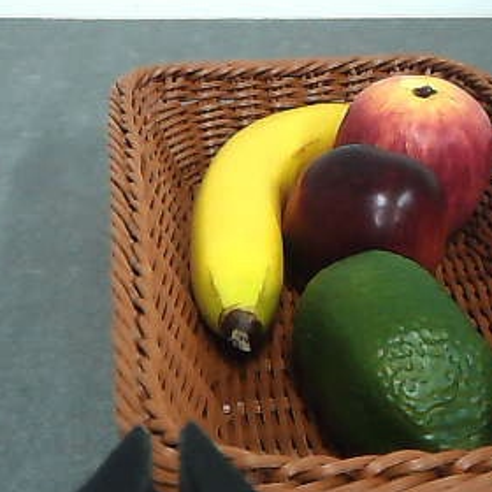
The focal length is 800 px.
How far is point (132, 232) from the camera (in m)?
0.278
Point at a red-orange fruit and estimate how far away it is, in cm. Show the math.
Position in the image: (420, 125)
Edges: (366, 88), (484, 188)
Apparent size = √((484 - 366)² + (188 - 88)²) = 155 px
Physical size ≈ 6.7 cm
Depth = focal length × physical size / apparent size = 800 × 6.7 / 155 = 34.6 cm
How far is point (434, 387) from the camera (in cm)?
22.7
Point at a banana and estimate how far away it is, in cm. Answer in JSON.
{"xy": [245, 211], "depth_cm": 31.6}
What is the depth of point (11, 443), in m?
0.280
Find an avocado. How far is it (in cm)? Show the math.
Position in the image: (399, 352)
Edges: (292, 355), (490, 346)
Apparent size = √((490 - 292)² + (355 - 346)²) = 198 px
Physical size ≈ 6.2 cm
Depth = focal length × physical size / apparent size = 800 × 6.2 / 198 = 25.1 cm
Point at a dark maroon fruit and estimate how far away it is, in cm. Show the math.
Position in the image: (364, 202)
Edges: (284, 221), (445, 197)
Apparent size = √((445 - 284)² + (221 - 197)²) = 163 px
Physical size ≈ 6.2 cm
Depth = focal length × physical size / apparent size = 800 × 6.2 / 163 = 30.4 cm
